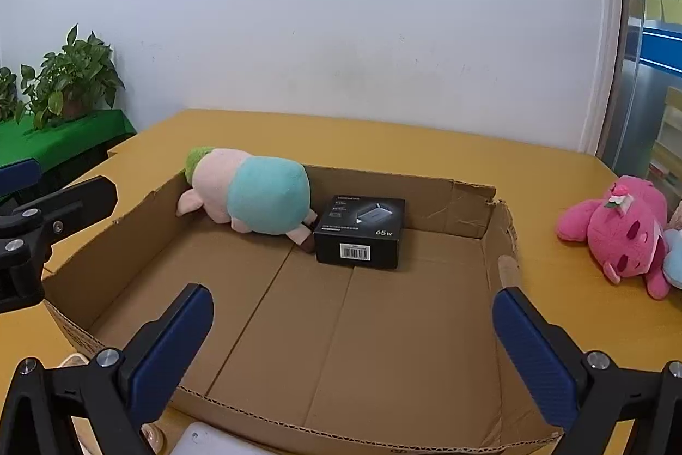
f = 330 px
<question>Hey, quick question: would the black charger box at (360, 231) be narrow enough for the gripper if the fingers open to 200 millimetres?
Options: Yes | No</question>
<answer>Yes</answer>
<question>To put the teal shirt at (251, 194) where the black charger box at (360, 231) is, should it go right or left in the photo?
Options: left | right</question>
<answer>right</answer>
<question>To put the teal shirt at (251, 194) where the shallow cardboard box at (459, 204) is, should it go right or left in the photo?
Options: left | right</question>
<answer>right</answer>
